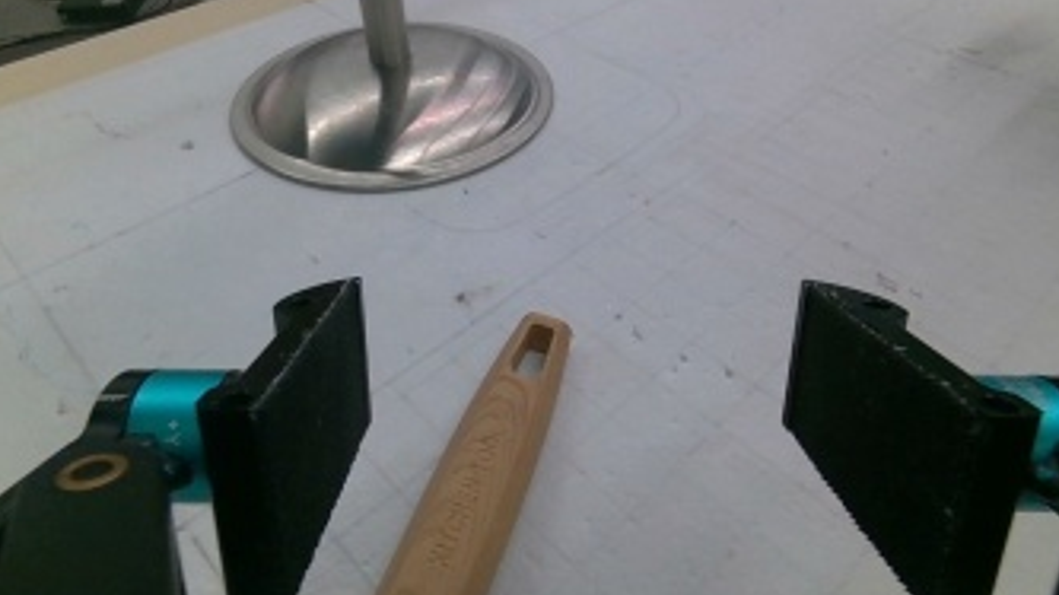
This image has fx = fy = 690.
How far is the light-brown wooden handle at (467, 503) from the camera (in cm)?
16.5
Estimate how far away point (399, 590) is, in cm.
14.7
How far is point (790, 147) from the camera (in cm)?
29.7
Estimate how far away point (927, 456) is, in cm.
7.5
